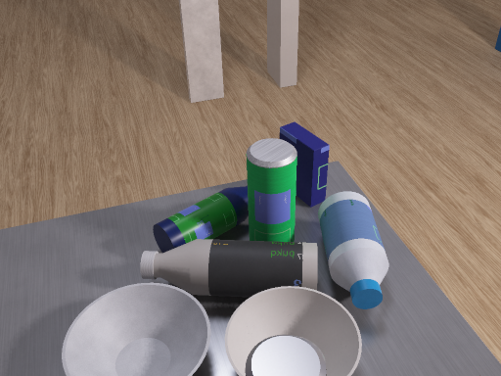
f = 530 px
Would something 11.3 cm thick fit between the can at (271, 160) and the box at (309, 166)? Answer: no
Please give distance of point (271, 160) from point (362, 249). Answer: about 12.8 cm
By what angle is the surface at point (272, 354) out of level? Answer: about 0 deg
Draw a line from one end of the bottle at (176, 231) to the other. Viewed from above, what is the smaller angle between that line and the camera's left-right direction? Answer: about 40 deg
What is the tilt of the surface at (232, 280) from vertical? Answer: about 20 deg
